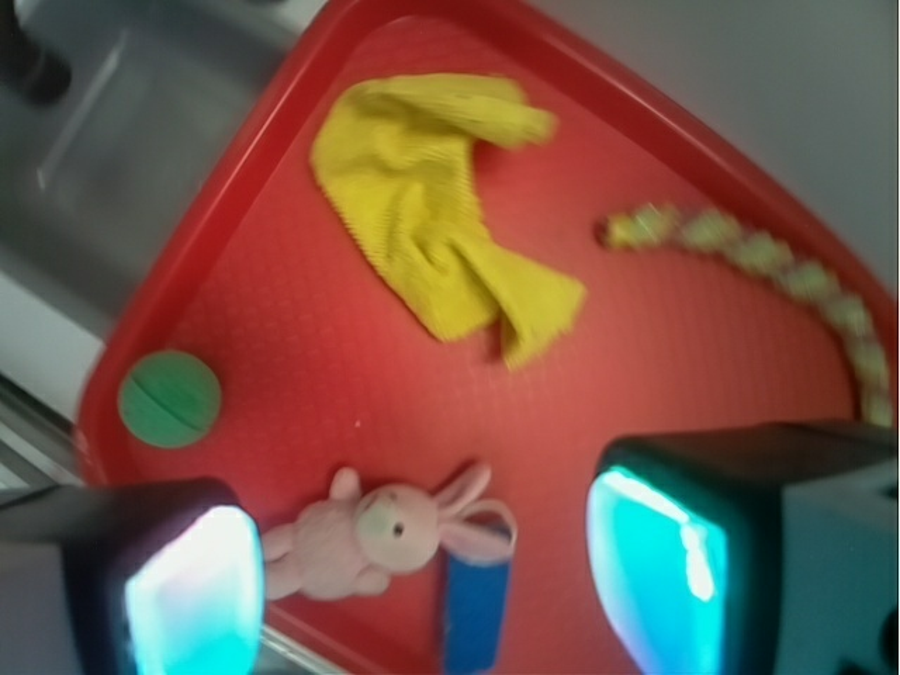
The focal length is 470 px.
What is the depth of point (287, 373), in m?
0.209
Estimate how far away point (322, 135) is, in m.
0.191
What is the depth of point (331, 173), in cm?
19.9
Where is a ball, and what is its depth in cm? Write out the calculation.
Pixel: (170, 394)
Endpoints: (127, 374), (213, 425)
Apparent size = √((213 - 127)² + (425 - 374)²) = 100 px
Real size ≈ 3.8 cm
Distance = focal length × real size / apparent size = 470 × 3.8 / 100 = 17.9 cm
